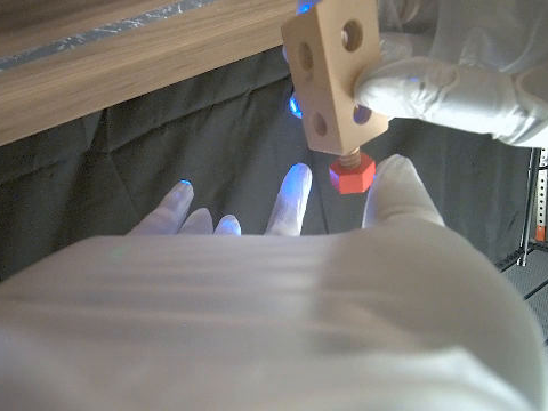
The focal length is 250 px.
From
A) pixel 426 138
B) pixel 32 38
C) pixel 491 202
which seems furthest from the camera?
pixel 491 202

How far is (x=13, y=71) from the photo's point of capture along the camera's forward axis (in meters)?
0.172

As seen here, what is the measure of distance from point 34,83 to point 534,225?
2.351 m

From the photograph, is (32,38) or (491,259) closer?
(32,38)

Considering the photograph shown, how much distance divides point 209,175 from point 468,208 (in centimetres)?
75.8

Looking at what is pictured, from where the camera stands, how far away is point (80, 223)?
0.407m

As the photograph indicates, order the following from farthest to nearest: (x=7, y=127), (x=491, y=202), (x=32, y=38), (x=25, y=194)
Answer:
(x=491, y=202)
(x=25, y=194)
(x=7, y=127)
(x=32, y=38)

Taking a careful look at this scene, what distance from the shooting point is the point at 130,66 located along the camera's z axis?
26.2cm

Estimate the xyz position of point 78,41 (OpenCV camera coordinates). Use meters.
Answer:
(-0.143, -0.110, 0.173)

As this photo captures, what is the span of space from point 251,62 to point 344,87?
0.403 m

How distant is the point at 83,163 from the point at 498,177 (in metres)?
1.054

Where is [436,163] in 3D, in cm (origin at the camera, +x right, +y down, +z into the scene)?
(41.4, -9.8, 71.7)

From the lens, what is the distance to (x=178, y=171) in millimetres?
458

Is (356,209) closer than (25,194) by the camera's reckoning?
No

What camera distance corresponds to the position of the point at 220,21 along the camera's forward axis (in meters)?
0.253

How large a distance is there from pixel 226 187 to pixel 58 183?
0.286 m

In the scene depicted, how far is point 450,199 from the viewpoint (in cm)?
77.0

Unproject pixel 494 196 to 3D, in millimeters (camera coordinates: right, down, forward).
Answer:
(648, -21, 840)

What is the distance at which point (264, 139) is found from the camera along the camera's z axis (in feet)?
1.691

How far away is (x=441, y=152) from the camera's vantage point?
2.344 feet

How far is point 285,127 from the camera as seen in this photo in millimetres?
530

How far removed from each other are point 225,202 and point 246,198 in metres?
0.044

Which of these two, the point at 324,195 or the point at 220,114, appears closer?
the point at 220,114
